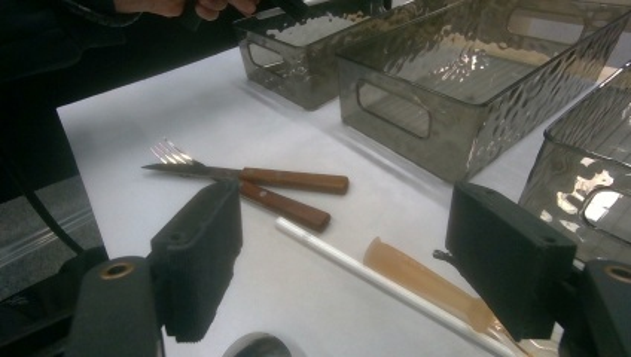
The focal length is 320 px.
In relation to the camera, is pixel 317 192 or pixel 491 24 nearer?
pixel 317 192

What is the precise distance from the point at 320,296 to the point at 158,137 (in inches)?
10.95

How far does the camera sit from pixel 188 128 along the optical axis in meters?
0.382

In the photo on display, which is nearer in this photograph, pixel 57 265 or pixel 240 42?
pixel 240 42

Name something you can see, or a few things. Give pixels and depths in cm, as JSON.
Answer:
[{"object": "tan handle", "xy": [424, 283], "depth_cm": 19.6}]

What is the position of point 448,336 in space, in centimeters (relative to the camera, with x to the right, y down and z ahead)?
(7.6, 9.0, 18.2)

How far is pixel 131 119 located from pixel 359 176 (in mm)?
309

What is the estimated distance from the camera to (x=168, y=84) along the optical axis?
0.482 meters

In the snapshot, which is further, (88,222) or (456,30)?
(88,222)

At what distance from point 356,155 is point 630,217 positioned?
195mm

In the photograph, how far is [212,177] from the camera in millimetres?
301

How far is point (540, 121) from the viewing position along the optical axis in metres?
0.306

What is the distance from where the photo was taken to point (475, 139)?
0.767 ft

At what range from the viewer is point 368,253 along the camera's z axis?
0.212 meters

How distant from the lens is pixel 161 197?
29.7 cm

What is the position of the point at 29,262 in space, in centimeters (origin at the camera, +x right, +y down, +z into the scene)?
(-95.9, 28.1, 107.7)

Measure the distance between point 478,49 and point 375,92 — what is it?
252 mm

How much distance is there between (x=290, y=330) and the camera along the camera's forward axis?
0.194 meters
